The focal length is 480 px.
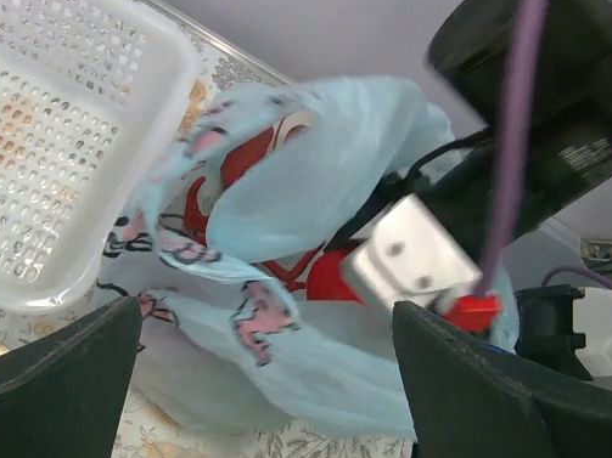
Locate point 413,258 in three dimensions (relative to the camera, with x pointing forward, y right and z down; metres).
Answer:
(0.213, 0.046, 0.013)

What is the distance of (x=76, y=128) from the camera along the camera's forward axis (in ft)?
1.407

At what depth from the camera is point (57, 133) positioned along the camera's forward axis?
16.40 inches

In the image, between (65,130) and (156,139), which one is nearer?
(156,139)

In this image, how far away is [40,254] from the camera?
0.371 meters

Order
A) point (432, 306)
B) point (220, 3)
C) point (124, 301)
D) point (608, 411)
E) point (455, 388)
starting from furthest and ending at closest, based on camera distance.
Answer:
point (220, 3), point (432, 306), point (124, 301), point (455, 388), point (608, 411)

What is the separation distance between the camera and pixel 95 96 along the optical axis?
44.2cm

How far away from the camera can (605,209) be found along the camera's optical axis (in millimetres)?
710

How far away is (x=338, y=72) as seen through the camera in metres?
0.612

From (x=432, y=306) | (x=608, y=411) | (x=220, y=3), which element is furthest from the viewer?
(x=220, y=3)

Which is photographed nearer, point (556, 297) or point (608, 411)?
point (608, 411)

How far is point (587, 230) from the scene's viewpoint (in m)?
0.752

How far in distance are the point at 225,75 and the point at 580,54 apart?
404mm

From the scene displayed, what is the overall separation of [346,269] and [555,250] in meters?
0.610

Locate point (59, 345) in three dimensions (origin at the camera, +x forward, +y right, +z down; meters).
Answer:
(0.096, -0.052, 0.025)

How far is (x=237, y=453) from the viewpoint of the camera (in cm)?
38.6

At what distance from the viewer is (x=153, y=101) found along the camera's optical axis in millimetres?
415

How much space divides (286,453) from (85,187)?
293mm

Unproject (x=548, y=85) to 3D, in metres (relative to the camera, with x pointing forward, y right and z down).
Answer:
(0.221, 0.106, -0.063)

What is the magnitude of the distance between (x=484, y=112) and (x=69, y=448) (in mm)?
218

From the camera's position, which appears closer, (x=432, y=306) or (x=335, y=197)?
(x=432, y=306)

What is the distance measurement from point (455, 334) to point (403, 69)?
532 mm

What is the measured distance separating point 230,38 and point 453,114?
0.298 metres
